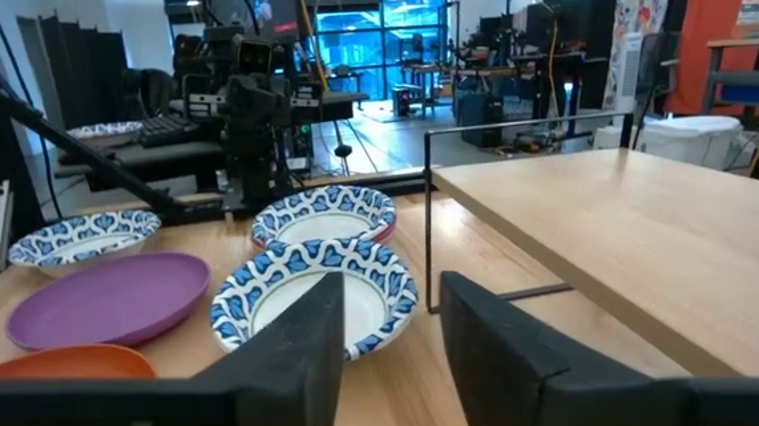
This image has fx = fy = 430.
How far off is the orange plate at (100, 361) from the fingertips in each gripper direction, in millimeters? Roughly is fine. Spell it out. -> Left by two hundred three millimetres; down by one hundred sixty-one millimetres; forward by one hundred sixty-five millimetres
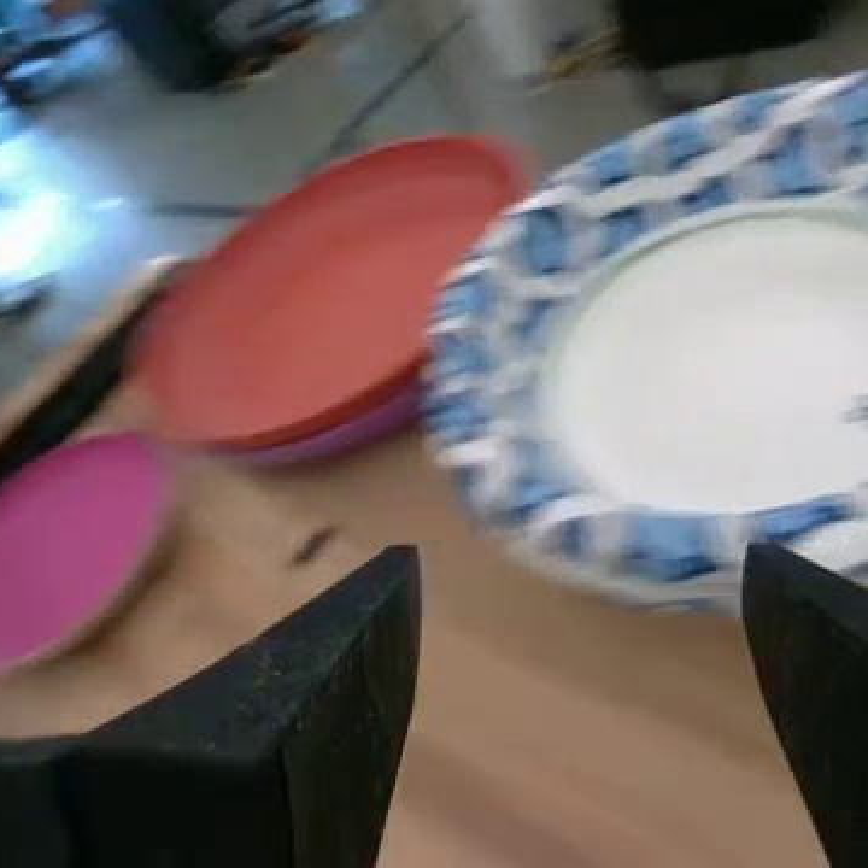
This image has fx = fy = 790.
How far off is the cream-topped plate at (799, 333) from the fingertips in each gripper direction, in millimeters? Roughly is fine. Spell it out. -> Right by seventy-two millimetres; up by four millimetres; forward by one hundred thirty millimetres
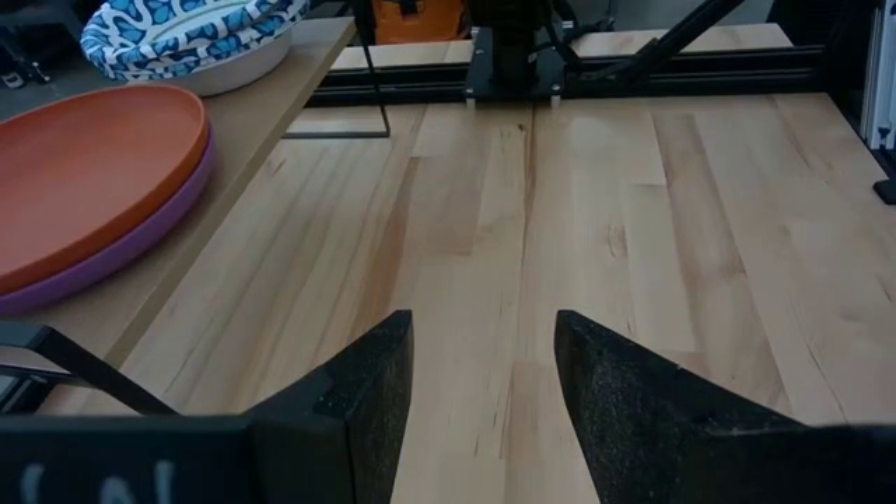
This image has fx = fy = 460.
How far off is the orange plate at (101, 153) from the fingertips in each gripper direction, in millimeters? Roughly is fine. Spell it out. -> Left by two hundred forty-one millimetres; up by eighteen millimetres; forward by two hundred three millimetres
